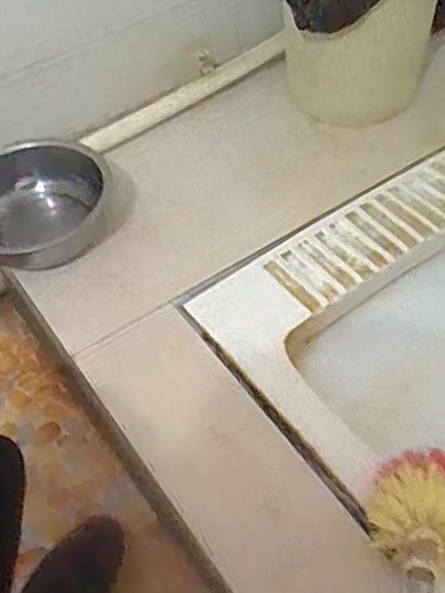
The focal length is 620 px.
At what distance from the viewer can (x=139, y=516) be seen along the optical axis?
71.0 centimetres

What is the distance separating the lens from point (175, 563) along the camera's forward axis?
683mm

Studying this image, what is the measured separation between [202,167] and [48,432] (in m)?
0.404

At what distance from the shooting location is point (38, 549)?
0.707 meters

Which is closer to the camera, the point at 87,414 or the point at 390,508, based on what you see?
the point at 390,508

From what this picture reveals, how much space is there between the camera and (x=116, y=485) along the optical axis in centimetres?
75.1

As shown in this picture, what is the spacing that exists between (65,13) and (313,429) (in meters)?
0.573

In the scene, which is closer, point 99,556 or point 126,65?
point 99,556

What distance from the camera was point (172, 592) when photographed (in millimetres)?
668

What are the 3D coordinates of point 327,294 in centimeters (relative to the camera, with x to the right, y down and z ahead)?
(11.5, -0.1, 67.6)

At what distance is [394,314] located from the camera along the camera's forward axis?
0.721m

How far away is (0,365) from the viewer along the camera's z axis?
0.895m

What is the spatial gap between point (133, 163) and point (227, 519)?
1.590 feet

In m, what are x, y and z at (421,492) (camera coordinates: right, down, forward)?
(0.150, 0.148, 0.449)

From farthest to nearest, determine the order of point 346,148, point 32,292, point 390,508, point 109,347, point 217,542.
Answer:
point 346,148 → point 32,292 → point 109,347 → point 217,542 → point 390,508

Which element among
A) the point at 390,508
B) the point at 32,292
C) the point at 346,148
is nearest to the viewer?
the point at 390,508

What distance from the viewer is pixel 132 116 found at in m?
0.868

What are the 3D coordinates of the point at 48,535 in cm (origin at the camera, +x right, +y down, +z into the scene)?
(-20.2, 28.0, 71.8)

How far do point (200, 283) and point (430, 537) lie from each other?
36.8 centimetres

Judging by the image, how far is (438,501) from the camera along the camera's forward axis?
0.443 meters

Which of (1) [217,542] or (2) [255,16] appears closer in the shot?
(1) [217,542]

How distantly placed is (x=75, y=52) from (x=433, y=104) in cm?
47.8

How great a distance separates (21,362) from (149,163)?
334 mm
